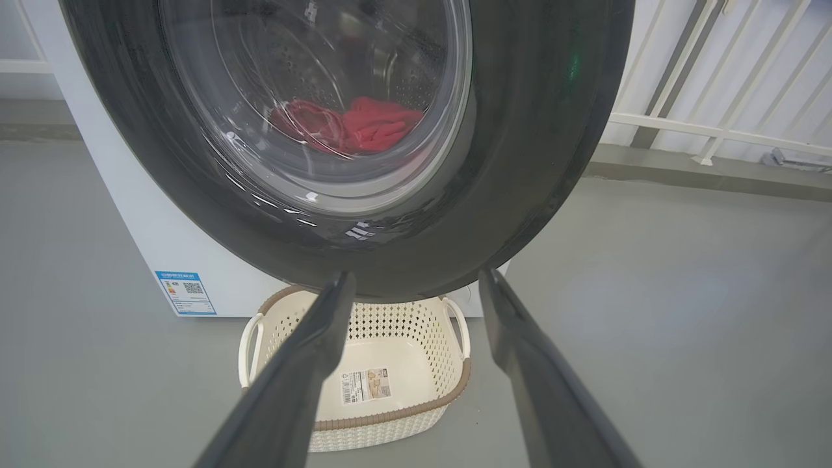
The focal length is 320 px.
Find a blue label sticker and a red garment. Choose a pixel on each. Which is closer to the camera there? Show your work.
Blue label sticker: pixel (183, 286), depth ≈ 53.2 cm
Red garment: pixel (379, 121), depth ≈ 46.3 cm
Depths: 46.3 < 53.2
Closer: red garment
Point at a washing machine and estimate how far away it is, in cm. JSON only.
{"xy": [327, 137], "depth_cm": 47.4}
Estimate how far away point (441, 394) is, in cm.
50.7
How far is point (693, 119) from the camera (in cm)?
136.0
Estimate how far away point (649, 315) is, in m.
0.754
